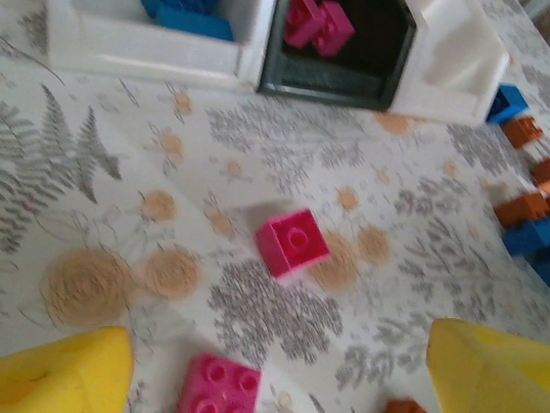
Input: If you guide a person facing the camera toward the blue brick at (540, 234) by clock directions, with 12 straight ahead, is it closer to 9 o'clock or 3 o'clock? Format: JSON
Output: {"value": "9 o'clock"}
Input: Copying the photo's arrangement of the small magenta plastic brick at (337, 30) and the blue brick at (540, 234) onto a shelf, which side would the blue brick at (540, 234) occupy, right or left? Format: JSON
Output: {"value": "right"}
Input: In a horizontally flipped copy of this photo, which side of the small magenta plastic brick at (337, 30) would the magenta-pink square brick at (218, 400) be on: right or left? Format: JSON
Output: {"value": "right"}
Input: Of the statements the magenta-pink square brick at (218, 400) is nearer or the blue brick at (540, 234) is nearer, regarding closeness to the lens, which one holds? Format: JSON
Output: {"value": "the magenta-pink square brick is nearer"}
